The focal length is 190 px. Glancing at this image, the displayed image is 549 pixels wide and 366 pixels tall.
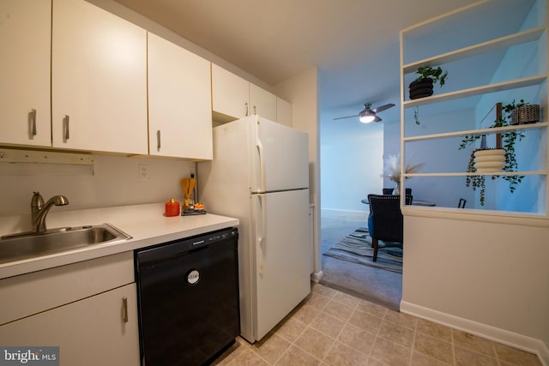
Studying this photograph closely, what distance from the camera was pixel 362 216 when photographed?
600 cm

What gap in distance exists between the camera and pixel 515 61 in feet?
5.85

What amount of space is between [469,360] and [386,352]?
0.51 m

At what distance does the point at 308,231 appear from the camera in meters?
1.89

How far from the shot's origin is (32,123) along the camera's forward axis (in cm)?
92

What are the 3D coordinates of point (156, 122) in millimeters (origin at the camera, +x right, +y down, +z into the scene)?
(-809, -418, 1295)

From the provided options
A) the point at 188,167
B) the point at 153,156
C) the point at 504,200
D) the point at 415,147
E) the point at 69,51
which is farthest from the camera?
the point at 415,147

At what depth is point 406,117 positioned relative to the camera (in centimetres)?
422

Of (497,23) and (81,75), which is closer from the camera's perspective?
(81,75)

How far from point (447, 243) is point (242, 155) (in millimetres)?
1800

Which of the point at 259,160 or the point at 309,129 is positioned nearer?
the point at 259,160

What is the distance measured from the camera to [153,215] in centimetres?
155

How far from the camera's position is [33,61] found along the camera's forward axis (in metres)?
0.91

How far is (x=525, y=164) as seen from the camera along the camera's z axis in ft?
5.13

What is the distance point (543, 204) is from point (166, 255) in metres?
2.42

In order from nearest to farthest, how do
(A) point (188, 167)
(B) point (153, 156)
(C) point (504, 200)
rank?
(B) point (153, 156), (A) point (188, 167), (C) point (504, 200)

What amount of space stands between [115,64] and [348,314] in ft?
8.41

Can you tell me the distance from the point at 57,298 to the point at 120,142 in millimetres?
821

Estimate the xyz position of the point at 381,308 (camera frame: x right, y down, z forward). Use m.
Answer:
(1.01, 1.18, 1.79)

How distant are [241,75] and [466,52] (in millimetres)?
2072

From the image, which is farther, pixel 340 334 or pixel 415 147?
pixel 415 147

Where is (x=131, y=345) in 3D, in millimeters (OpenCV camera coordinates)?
(-711, 811, 939)

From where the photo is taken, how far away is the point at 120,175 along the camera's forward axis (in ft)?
4.65
